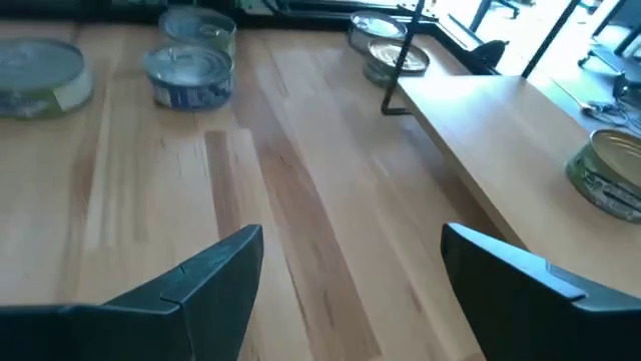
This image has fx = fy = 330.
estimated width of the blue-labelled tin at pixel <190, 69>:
0.077m
